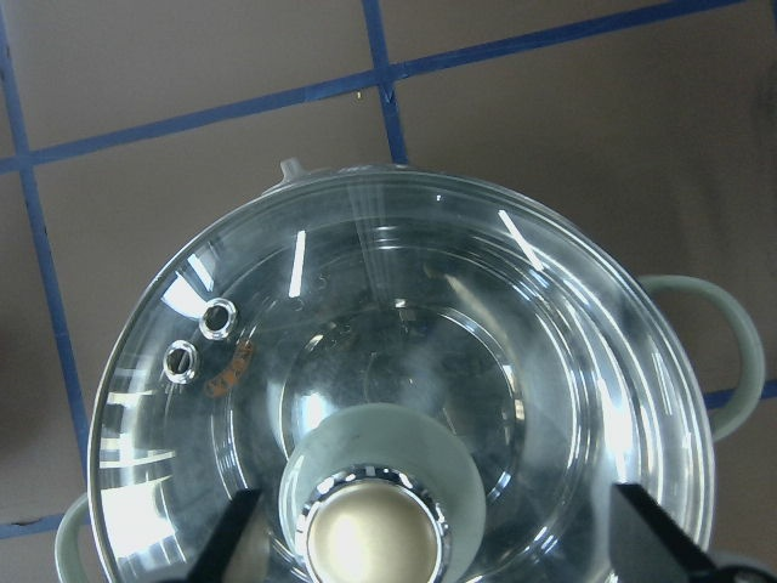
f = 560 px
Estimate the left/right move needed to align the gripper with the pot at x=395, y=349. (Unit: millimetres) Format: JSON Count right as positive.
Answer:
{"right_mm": -11}
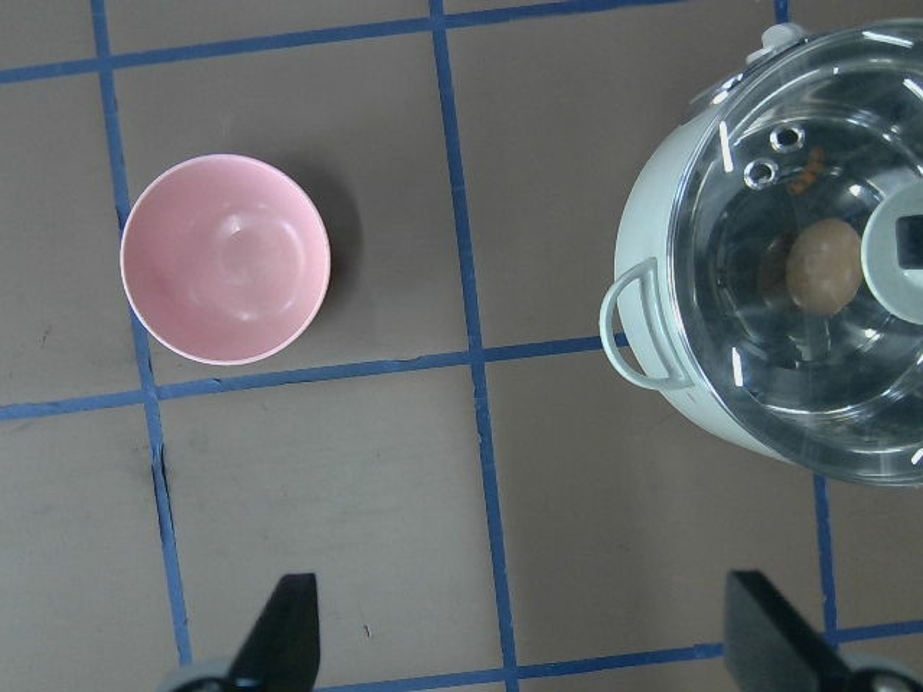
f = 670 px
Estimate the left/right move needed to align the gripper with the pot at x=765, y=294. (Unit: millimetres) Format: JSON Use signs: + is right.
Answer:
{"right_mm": 170}
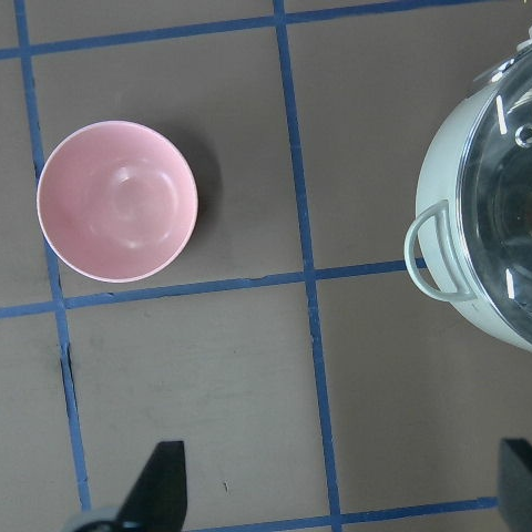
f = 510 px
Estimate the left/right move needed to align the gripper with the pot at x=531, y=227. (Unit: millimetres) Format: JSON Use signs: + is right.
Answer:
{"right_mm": 171}
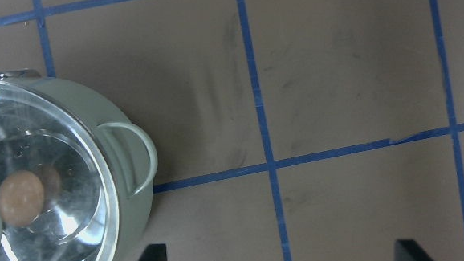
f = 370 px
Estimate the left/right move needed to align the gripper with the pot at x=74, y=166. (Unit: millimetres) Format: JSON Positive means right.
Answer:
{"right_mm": -208}
